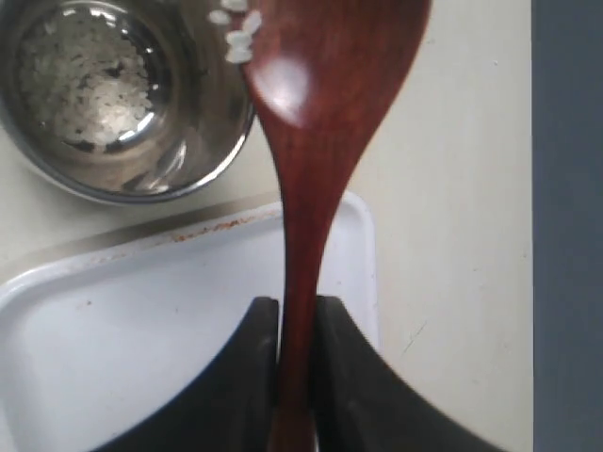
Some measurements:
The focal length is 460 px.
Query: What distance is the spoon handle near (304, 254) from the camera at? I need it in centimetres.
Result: 9
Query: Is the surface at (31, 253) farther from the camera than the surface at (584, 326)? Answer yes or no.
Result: No.
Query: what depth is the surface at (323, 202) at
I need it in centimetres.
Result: 9
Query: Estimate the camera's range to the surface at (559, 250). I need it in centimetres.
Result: 36
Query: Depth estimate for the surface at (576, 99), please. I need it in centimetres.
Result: 32
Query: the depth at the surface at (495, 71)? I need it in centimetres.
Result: 31
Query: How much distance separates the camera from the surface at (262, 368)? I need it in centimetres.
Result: 8
